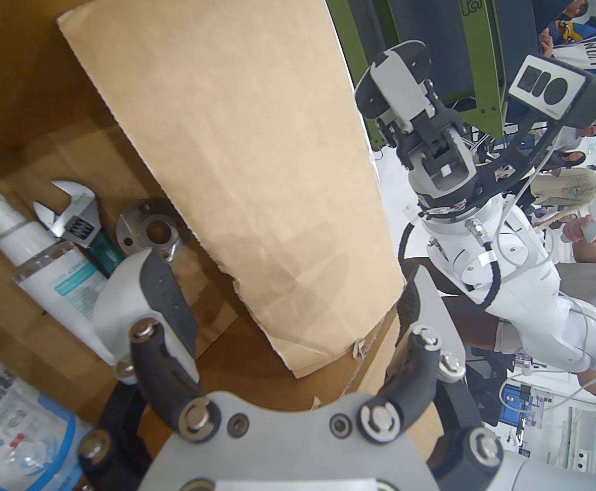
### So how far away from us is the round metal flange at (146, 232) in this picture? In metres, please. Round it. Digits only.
0.19

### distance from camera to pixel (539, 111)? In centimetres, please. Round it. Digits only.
17

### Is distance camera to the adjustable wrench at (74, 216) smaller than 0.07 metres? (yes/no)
No.

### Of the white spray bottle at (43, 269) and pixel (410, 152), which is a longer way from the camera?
pixel (410, 152)

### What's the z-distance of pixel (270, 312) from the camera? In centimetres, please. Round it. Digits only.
14

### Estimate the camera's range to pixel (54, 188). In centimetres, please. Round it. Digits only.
15

